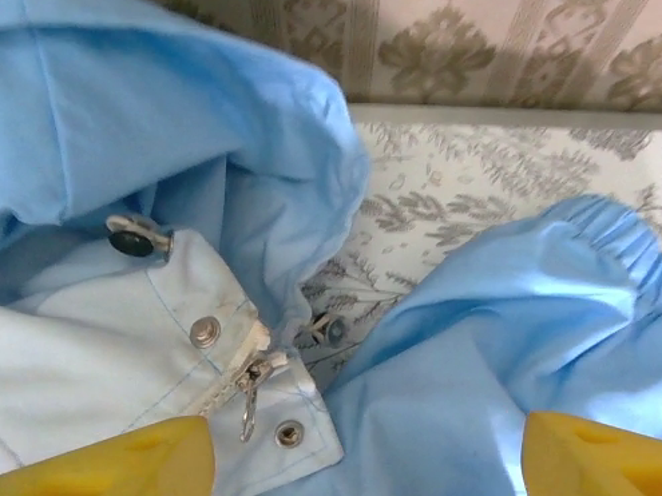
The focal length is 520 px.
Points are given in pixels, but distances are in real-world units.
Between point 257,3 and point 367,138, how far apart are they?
9.4 centimetres

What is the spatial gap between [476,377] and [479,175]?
0.455 feet

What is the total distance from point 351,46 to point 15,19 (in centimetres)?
18.1

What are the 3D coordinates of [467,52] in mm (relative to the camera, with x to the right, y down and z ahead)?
(80, -114, 298)

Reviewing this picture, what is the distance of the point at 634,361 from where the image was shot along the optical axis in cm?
22.6

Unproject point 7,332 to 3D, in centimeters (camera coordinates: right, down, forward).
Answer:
(-9.6, 2.5, 16.0)

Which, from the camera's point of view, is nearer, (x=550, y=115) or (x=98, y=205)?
(x=98, y=205)

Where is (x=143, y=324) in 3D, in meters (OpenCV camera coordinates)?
(-0.058, 0.024, 0.167)

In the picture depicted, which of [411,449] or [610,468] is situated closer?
[610,468]

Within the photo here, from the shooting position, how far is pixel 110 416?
0.158 m

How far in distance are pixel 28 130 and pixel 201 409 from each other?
0.330 feet

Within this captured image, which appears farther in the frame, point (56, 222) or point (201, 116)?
point (201, 116)

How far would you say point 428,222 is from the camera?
288 mm

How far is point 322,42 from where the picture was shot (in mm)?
295

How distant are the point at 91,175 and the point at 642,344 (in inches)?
9.40

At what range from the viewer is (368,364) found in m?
0.232

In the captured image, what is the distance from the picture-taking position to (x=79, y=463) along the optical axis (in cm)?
7.6

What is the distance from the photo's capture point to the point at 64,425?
0.157 metres

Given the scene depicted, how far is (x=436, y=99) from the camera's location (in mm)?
335

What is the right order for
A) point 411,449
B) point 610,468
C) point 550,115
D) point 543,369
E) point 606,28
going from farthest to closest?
point 550,115 → point 606,28 → point 543,369 → point 411,449 → point 610,468

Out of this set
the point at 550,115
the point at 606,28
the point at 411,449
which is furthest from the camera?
the point at 550,115

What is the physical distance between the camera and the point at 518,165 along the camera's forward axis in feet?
0.990

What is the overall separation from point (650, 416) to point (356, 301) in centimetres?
14.4
